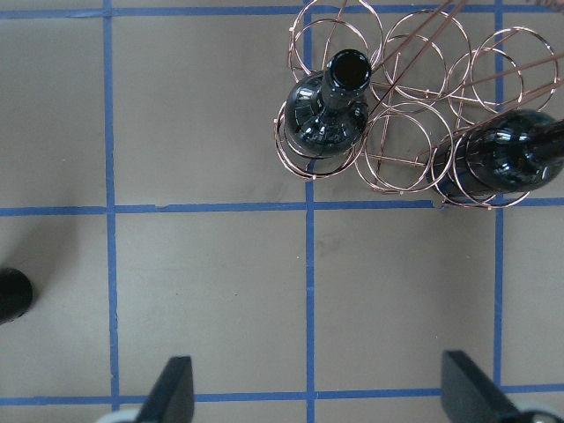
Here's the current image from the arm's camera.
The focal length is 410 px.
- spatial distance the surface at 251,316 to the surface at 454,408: 0.391m
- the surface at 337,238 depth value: 0.504m
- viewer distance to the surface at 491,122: 0.348m
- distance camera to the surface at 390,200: 0.503m
